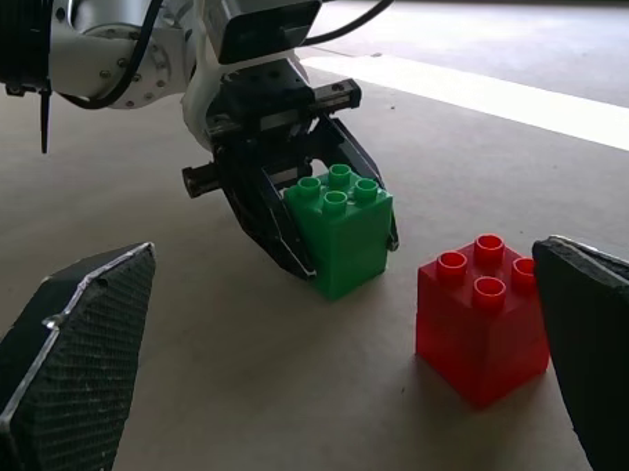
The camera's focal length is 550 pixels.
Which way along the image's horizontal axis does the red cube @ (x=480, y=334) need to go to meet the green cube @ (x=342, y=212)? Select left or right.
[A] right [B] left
B
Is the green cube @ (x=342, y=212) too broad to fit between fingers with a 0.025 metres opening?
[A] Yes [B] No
A
